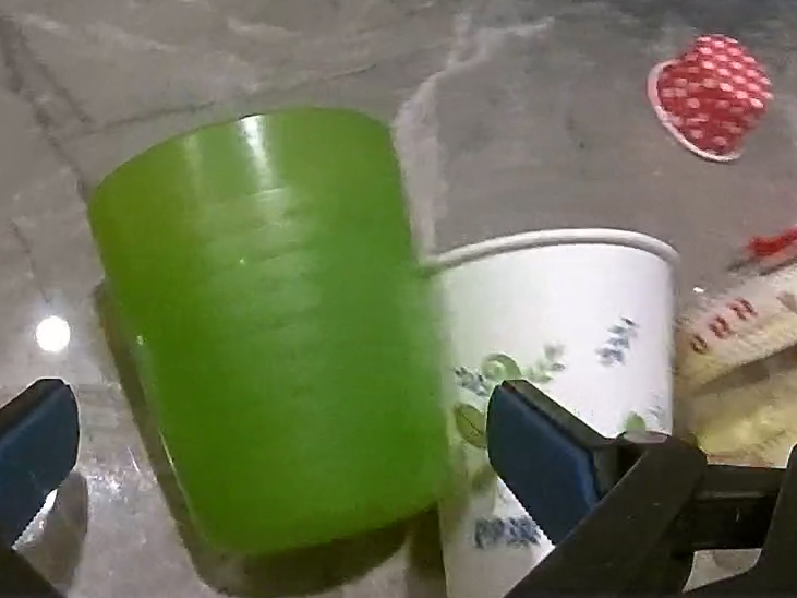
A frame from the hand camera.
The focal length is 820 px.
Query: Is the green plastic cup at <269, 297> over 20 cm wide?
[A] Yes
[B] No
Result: B
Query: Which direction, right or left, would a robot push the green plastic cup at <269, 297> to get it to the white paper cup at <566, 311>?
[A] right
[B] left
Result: A
